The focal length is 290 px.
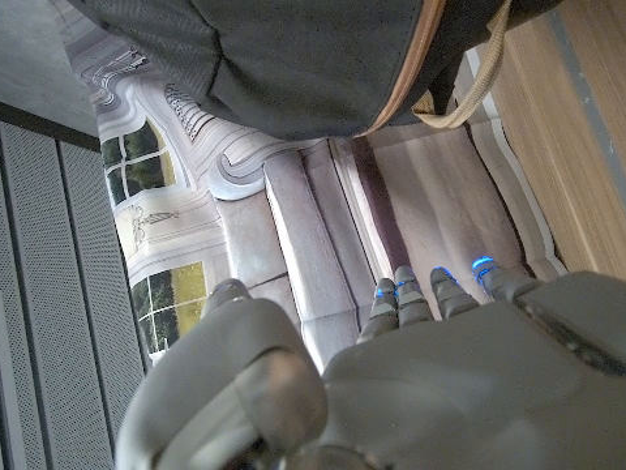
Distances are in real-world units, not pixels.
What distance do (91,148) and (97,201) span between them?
269 mm

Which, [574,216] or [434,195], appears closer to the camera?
[574,216]

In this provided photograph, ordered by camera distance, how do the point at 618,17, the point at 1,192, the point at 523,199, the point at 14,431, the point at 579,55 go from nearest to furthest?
1. the point at 618,17
2. the point at 579,55
3. the point at 523,199
4. the point at 14,431
5. the point at 1,192

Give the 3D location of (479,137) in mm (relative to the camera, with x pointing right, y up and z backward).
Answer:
(283, 151, -474)

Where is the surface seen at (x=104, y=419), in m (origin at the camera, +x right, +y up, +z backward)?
(-0.824, -0.682, -1.205)

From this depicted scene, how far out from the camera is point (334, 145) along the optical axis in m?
0.509

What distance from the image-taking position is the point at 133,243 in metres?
0.723

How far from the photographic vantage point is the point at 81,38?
864mm

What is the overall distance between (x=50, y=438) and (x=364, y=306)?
1.270 meters

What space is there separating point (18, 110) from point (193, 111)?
1.244 m

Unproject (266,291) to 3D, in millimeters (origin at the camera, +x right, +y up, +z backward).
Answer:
(-91, -108, -596)

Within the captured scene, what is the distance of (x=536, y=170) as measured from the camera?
0.402 m

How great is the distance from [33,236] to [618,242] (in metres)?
1.696

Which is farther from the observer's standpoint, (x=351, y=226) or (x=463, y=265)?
(x=351, y=226)

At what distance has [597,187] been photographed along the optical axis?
0.937ft

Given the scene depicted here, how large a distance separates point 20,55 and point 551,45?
1.589m

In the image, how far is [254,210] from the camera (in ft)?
1.966

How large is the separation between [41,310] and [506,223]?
1528mm

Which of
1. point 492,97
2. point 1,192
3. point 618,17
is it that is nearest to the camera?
point 618,17

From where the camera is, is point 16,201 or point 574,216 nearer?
point 574,216

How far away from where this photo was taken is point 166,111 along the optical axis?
2.198 feet

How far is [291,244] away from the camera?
544 mm

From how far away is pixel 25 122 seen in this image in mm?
1355
